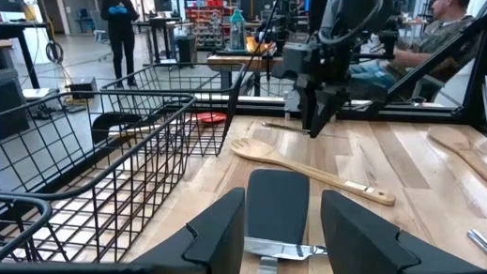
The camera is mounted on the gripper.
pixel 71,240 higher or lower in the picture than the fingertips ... Lower
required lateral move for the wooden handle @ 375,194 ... Right
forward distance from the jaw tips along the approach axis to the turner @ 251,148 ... 373 millimeters
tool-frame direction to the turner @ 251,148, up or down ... Down
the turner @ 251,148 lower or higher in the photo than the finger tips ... Higher
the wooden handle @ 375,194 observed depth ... 369 millimeters
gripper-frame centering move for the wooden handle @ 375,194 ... 129 millimeters to the right and 116 millimeters down
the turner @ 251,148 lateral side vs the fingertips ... Left
